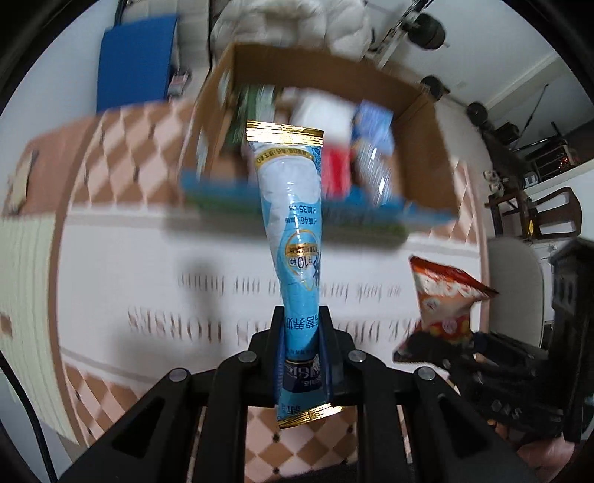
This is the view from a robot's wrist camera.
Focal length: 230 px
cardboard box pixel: (x=416, y=111)
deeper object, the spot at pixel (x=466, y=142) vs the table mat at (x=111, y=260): spot at pixel (x=466, y=142)
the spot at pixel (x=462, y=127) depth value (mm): 1629
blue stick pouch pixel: (x=293, y=230)
